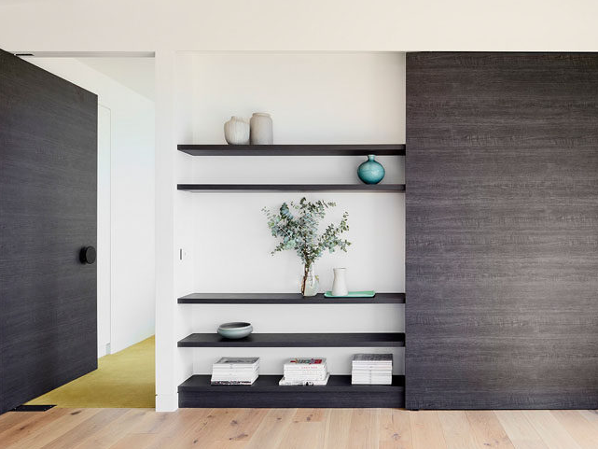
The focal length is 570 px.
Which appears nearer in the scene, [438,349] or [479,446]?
[479,446]

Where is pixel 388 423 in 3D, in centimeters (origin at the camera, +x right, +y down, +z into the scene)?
(51, 113, 322)

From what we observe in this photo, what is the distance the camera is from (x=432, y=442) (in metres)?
2.90

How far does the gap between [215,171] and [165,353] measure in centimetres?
122

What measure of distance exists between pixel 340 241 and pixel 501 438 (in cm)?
148

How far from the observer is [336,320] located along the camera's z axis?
376 cm

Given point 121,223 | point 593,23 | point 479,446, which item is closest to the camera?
point 479,446

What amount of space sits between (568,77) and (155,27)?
2546mm

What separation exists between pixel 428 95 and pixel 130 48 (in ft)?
6.09

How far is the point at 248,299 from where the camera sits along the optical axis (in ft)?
11.6

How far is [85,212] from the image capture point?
4.34m

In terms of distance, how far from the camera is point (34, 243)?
3.69m

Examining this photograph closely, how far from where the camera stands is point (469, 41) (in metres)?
3.41

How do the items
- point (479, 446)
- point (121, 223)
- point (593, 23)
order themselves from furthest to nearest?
point (121, 223), point (593, 23), point (479, 446)

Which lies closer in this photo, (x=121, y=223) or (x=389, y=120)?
(x=389, y=120)

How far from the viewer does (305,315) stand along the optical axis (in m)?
3.78

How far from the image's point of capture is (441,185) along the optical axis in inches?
135

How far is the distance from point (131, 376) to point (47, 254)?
3.81 feet

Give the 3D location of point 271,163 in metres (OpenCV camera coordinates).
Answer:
(-0.18, -0.40, 3.79)

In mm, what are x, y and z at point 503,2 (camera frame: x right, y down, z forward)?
(1234, -1341, 3393)

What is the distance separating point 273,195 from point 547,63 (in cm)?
189

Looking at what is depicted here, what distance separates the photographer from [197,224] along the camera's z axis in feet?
12.6
